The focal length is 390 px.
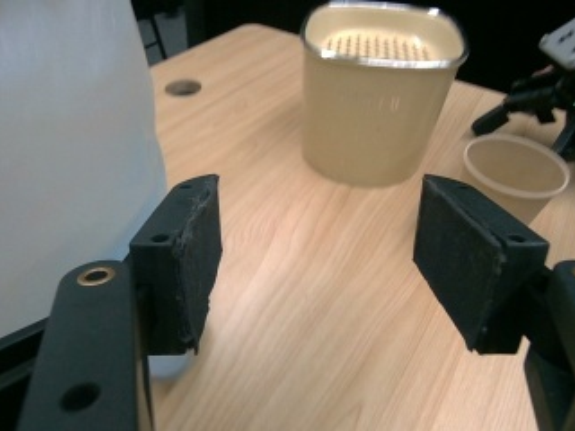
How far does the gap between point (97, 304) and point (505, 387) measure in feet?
0.903

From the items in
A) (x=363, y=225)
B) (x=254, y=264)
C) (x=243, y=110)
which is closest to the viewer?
(x=254, y=264)

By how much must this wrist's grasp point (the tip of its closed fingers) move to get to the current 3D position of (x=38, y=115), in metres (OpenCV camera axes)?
(-0.085, -0.036, 0.001)

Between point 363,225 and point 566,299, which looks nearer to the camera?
point 566,299

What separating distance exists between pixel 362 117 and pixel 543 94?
221 millimetres

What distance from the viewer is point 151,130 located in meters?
0.180

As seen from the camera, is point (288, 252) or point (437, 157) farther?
point (437, 157)

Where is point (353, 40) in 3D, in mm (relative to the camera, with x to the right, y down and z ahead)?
(67, -177, 391)

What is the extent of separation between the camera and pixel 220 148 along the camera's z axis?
0.432 metres

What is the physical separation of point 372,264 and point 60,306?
28.0cm

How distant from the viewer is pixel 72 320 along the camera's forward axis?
6.3 cm

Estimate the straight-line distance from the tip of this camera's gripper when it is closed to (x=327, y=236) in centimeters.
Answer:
23.3

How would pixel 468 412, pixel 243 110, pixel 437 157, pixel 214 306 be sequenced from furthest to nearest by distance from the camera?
pixel 243 110 → pixel 437 157 → pixel 214 306 → pixel 468 412

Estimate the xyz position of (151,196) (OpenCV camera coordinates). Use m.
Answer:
(-0.064, -0.009, 0.183)

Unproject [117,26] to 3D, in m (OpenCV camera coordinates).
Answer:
(-0.062, -0.069, 0.142)

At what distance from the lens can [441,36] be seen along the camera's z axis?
0.369 m

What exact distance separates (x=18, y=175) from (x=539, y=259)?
13.4 cm

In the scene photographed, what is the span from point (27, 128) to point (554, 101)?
0.458 metres

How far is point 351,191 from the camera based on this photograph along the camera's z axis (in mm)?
388

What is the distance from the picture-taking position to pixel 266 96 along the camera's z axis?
0.518 metres

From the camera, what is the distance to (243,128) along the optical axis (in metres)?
0.460

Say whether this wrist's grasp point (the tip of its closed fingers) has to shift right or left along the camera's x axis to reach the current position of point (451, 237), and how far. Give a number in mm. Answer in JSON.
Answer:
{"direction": "right", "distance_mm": 27}

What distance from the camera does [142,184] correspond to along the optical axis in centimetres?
17.3

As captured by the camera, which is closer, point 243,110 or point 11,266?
point 11,266

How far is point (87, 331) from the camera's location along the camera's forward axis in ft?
0.200

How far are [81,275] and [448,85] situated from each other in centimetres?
32.8

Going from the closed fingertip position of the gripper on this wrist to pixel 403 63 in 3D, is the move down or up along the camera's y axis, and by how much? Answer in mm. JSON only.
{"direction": "up", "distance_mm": 122}
